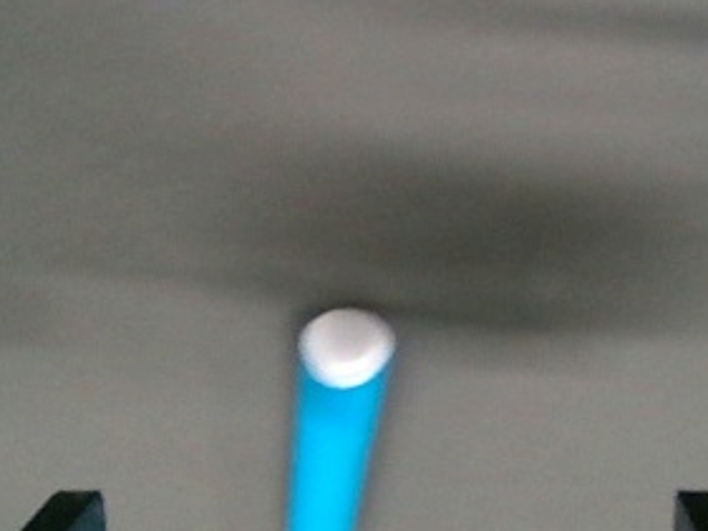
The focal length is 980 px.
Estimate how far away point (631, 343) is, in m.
0.174
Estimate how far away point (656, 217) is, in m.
0.149
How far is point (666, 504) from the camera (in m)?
0.219
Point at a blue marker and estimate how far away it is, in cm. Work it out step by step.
Position in the image: (333, 459)
Edge pixels: (291, 464), (369, 469)
Span in pixels = √((369 - 291)² + (469 - 464)²) = 78 px
Physical span ≈ 1.6 cm
Depth = focal length × physical span / span in pixels = 980 × 1.6 / 78 = 20.1 cm
